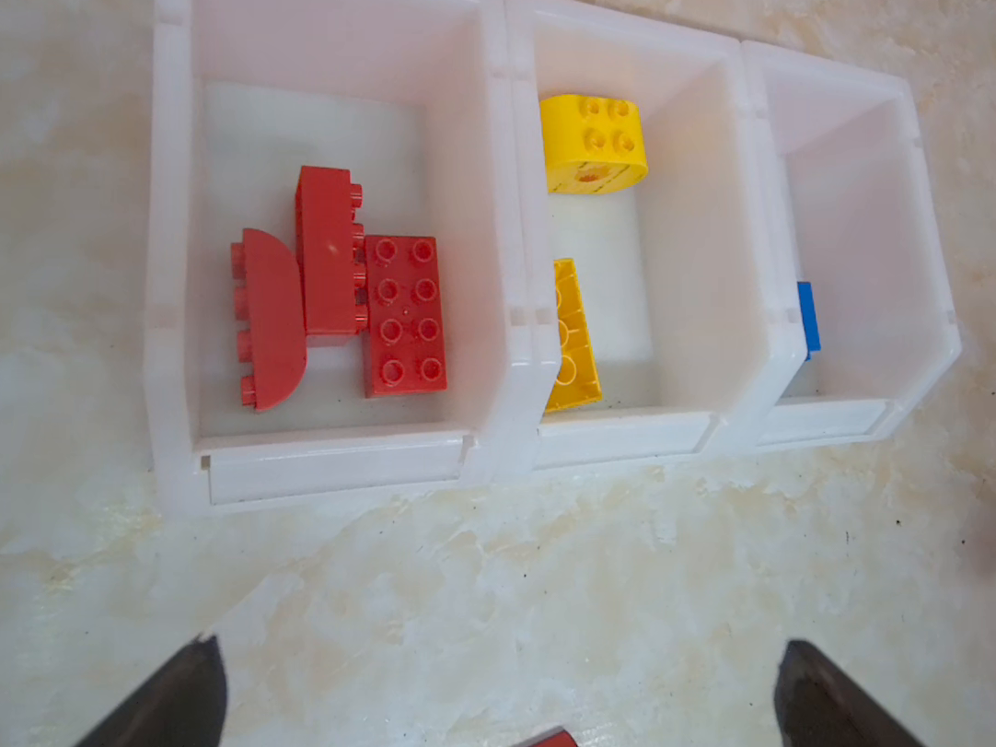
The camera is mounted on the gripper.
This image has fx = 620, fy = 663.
Drawing a vertical divider line midway between the yellow brick at (x=595, y=146) and the red lego at (x=404, y=349), which side of it is the red lego at (x=404, y=349) on, right or left? Answer in JSON.
Answer:
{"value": "left"}
To have a horizontal scan of the image reach the yellow brick at (x=595, y=146) only after the red lego at (x=404, y=349), should it begin at the right or left edge? Answer in JSON.
Answer:
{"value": "left"}
